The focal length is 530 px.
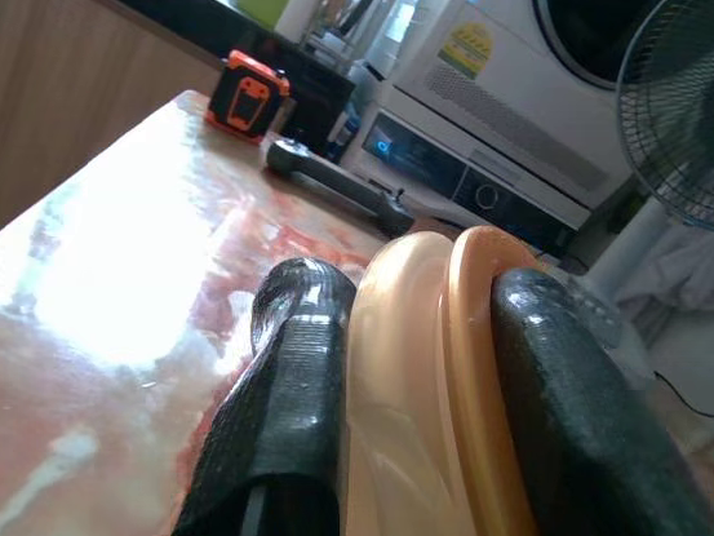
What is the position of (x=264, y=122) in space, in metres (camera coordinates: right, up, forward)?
(-0.114, 0.182, 0.654)

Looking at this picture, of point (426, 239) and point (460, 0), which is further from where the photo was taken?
point (460, 0)

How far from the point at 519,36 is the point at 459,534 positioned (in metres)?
0.984

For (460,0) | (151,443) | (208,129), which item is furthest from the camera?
(460,0)

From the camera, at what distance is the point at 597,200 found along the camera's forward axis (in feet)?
3.400

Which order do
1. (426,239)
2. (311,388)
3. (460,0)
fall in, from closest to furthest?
(311,388) → (426,239) → (460,0)

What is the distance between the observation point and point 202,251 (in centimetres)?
37.8

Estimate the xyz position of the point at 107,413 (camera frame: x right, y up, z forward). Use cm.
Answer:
(-10.4, -6.1, 22.4)

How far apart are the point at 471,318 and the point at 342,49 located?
1.059 metres

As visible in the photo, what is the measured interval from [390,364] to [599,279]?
2.588 feet

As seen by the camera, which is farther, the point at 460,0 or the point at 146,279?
the point at 460,0

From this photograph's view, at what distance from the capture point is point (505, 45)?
0.905m

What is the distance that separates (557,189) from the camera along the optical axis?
103.0 cm

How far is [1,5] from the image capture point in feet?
2.952

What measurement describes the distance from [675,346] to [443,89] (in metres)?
0.637

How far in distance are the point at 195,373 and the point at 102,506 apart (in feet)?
0.284

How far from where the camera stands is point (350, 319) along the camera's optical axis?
84 mm

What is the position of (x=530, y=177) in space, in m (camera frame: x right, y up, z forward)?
(0.344, 0.180, 1.017)

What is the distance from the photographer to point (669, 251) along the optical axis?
3.021ft

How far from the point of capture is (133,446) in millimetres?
218

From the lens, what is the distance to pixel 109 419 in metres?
0.223

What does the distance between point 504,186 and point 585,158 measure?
0.544 ft

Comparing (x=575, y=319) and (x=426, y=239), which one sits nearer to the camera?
(x=575, y=319)
